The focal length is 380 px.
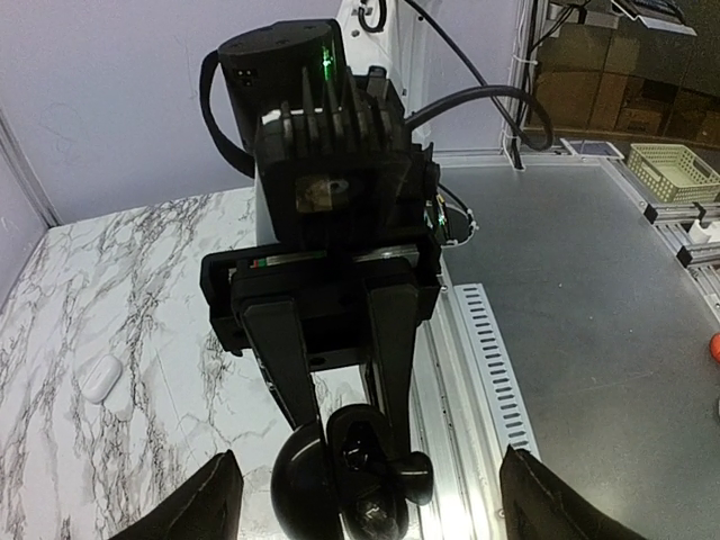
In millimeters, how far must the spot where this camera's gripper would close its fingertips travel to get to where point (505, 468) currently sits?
37

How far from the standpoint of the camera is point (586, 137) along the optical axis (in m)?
2.422

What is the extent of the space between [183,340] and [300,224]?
0.400m

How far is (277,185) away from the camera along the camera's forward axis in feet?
0.277

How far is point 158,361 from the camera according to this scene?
1.359 ft

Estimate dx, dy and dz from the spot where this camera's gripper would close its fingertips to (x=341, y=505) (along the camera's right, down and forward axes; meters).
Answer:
(-0.008, 0.013, 0.003)

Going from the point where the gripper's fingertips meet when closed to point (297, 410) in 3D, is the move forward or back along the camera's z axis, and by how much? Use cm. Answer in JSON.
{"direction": "forward", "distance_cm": 2.5}

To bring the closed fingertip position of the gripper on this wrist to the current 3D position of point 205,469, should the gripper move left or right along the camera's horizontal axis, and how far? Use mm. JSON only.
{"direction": "left", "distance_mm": 40}

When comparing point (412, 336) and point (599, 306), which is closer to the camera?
point (412, 336)

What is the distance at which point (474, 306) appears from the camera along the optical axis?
45.1 centimetres

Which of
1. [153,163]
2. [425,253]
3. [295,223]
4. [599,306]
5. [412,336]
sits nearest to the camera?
[295,223]

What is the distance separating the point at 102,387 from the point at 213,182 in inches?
17.79

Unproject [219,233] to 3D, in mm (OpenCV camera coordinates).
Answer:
(-232, -70, 567)

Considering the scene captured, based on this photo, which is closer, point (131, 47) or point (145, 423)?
point (145, 423)

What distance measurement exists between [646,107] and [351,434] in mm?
3381

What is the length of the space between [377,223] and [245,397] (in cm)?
33.1

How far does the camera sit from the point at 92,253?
562mm

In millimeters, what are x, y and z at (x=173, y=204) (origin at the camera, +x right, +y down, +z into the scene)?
(-358, -136, 634)

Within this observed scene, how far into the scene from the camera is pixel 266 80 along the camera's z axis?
5.94 inches

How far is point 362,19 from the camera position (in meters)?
0.244

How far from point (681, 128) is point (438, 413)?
3.624 meters

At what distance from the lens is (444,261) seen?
50.5 centimetres

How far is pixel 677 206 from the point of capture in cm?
55.4

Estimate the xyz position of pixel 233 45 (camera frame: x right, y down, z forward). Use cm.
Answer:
(-6.3, -11.0, 15.0)

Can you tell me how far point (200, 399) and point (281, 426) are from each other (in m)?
0.102

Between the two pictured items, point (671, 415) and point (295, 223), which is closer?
point (295, 223)

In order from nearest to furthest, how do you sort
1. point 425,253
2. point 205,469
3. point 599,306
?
1. point 205,469
2. point 425,253
3. point 599,306
